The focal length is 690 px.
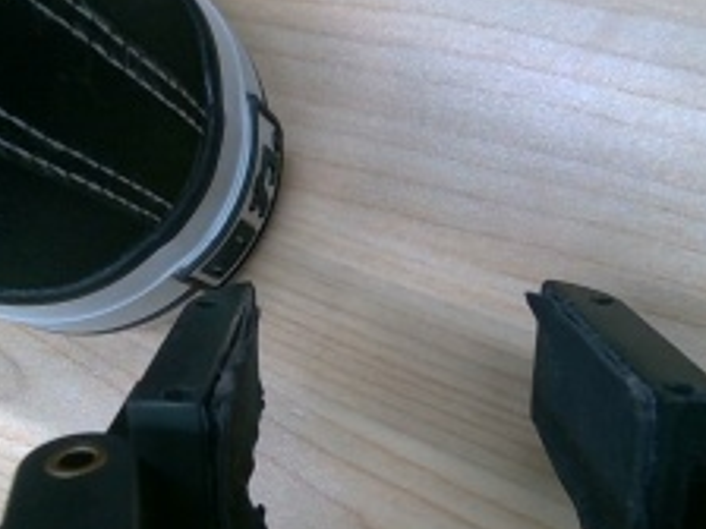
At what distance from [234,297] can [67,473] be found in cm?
4.9

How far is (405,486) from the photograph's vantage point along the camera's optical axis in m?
0.123

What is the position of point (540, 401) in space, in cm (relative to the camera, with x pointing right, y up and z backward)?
(3.1, -2.3, -11.2)

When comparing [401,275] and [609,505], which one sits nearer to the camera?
[609,505]

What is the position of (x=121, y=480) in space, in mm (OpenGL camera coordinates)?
(-22, -20, -63)

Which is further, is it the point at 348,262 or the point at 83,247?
the point at 348,262

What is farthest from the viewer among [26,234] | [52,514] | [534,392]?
[534,392]

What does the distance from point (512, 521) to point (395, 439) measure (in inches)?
0.97

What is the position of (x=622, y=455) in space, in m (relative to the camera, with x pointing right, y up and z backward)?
(0.029, -0.020, -0.073)

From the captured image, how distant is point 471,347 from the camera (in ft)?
0.412

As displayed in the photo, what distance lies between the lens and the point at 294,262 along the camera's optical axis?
134 mm

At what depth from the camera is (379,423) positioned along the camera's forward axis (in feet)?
0.413

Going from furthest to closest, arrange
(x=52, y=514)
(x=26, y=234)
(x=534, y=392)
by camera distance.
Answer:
1. (x=534, y=392)
2. (x=26, y=234)
3. (x=52, y=514)

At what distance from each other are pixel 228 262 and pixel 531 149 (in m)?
0.060

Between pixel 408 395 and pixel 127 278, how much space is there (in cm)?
5.4

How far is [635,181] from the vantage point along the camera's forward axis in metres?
0.126

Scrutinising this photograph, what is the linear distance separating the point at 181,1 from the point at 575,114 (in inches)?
2.88

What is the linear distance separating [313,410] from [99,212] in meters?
0.057

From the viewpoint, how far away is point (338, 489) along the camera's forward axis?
4.92 inches

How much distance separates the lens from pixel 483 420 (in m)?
0.123

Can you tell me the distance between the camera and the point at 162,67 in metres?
0.092

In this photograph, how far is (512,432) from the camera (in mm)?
122
